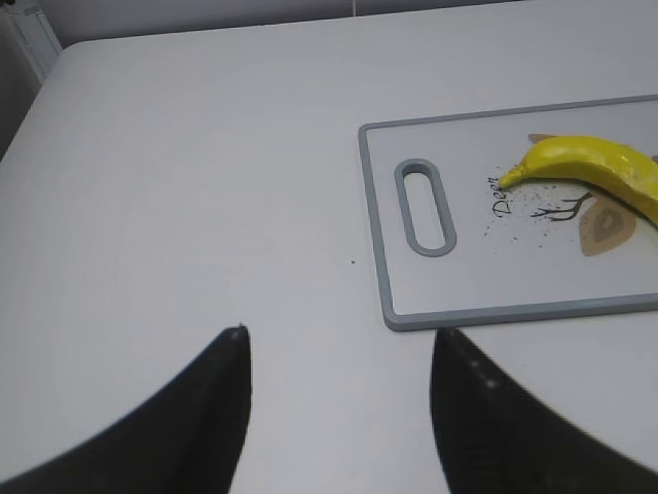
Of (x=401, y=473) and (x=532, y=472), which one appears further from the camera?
(x=401, y=473)

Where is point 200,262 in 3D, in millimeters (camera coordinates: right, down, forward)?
(-110, 26, 421)

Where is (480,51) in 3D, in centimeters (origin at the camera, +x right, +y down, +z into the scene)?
(16.9, -20.5, 57.9)

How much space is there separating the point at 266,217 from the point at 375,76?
0.225 m

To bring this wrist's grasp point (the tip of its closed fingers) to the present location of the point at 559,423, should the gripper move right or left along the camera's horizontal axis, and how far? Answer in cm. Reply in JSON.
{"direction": "right", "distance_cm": 3.3}

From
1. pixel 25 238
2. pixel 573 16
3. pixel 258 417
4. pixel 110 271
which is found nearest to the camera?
pixel 258 417

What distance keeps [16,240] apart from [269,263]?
0.231m

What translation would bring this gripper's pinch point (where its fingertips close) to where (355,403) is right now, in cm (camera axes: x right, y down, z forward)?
(1.3, 8.3, 22.0)

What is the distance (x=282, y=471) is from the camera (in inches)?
12.48

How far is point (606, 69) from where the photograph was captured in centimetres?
54.1

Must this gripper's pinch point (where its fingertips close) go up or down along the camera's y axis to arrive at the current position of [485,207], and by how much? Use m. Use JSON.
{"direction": "up", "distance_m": 0.053}

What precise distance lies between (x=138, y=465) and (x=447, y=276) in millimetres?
345

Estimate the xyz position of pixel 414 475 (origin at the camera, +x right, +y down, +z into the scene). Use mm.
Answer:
(50, 149, 310)

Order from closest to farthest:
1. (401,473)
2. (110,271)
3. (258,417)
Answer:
1. (401,473)
2. (258,417)
3. (110,271)

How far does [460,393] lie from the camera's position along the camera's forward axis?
96mm

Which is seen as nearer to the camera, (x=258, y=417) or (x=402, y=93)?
(x=258, y=417)

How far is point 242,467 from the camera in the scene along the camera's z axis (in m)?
0.320

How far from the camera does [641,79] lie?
52.7 cm

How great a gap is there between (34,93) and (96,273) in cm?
35.2

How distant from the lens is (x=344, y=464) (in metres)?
0.317

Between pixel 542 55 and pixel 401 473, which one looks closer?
pixel 401 473

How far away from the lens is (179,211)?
1.506 ft

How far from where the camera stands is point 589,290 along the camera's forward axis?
376mm

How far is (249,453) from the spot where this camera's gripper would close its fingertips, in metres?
0.239

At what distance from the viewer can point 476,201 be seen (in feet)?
1.429

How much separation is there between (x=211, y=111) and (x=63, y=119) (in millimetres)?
163

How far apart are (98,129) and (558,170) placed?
457mm
